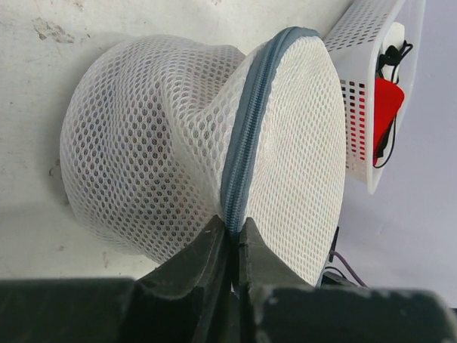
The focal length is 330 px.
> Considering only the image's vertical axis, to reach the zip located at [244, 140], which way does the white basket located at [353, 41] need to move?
down
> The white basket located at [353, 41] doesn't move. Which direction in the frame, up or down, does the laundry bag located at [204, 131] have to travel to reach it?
up
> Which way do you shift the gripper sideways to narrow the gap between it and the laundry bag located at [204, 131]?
left
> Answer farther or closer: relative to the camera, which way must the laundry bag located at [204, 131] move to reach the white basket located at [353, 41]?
farther
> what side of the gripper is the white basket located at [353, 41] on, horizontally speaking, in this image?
right
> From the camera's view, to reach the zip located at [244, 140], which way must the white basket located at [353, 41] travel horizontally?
left
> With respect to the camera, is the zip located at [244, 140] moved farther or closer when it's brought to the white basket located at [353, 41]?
farther
